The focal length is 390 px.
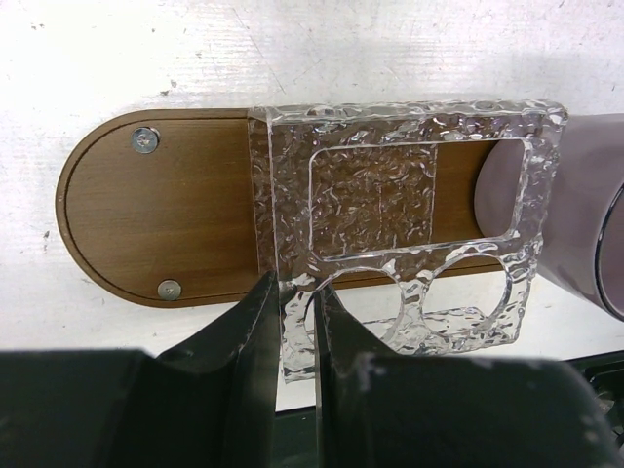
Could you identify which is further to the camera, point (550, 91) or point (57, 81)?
point (550, 91)

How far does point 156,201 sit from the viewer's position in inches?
7.26

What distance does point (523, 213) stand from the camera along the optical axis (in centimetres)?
13.3

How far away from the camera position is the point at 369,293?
0.861 feet

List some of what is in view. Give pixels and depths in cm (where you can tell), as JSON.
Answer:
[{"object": "clear textured plastic holder", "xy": [390, 190]}, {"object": "brown wooden tray", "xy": [156, 210], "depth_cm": 18.6}]

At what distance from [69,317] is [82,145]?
10.6cm

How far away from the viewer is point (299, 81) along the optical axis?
0.208 m

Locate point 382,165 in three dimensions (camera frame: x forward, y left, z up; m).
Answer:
(0.153, -0.029, 0.029)

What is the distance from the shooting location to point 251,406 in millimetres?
76

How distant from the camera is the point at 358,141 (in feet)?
0.365

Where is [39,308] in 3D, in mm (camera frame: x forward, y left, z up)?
(213, 152, -39)

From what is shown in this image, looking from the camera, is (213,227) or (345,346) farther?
(213,227)

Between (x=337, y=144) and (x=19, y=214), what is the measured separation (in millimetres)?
180

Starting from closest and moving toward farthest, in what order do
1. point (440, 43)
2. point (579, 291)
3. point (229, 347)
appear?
point (229, 347), point (579, 291), point (440, 43)

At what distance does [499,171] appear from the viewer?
19.9 centimetres

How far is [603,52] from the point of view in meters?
0.247

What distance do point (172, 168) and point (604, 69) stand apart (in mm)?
280

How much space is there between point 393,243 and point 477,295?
15.7cm
